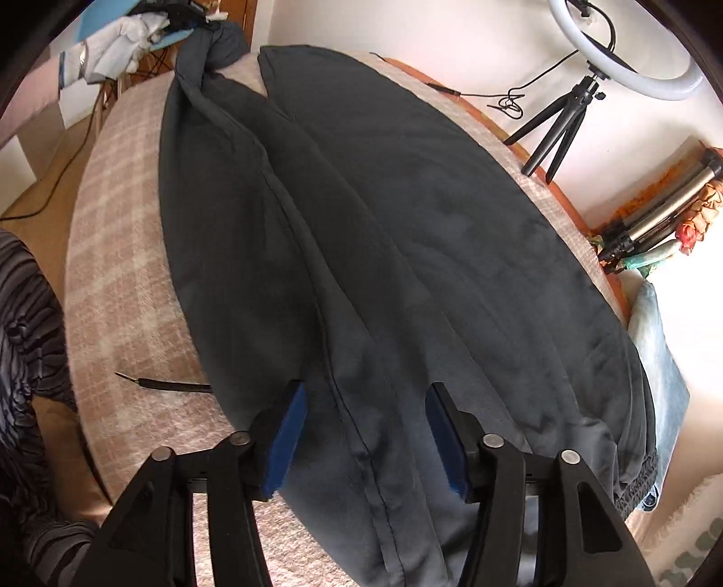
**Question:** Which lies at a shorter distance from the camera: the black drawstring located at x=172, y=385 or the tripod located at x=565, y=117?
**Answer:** The black drawstring.

